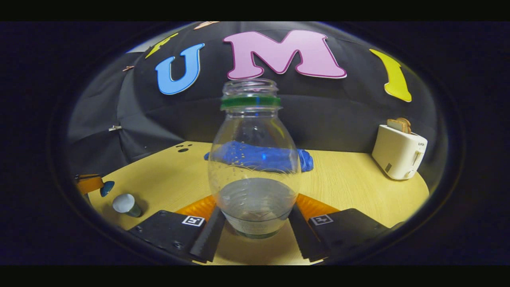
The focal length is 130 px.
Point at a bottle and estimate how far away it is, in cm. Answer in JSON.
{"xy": [254, 166], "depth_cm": 7.8}
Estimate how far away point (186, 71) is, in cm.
36.5
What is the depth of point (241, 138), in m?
0.078
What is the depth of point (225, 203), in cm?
9.0
